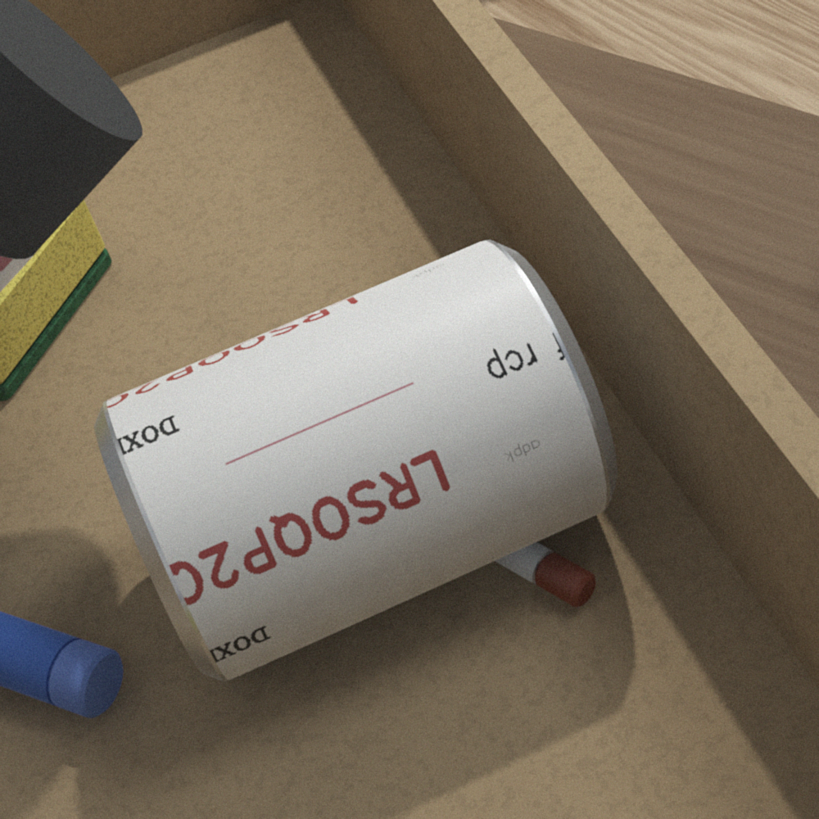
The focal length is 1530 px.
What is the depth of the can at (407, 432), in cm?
34.5
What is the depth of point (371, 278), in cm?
47.1
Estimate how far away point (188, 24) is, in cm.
56.0
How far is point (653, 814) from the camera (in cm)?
34.4
